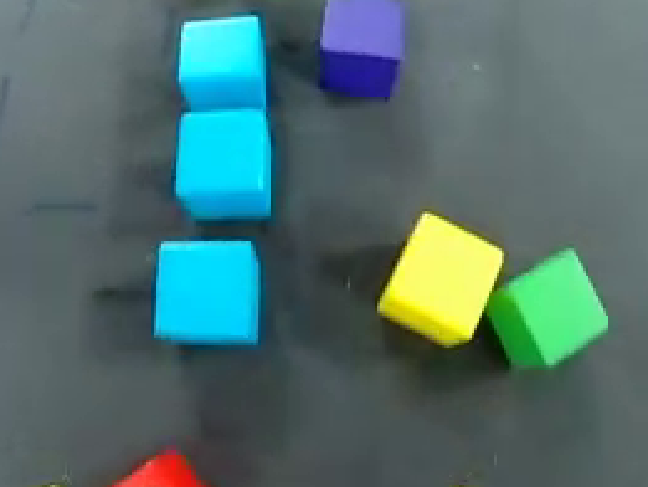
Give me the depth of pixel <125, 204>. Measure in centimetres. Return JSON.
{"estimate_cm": 20.0}
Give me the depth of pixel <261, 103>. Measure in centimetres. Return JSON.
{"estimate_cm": 20.1}
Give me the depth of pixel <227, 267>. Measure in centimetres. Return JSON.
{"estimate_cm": 16.3}
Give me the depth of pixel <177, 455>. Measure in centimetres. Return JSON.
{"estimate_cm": 17.1}
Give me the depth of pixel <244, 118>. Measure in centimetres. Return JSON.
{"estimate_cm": 17.9}
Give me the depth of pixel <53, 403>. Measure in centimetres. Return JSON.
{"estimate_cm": 17.7}
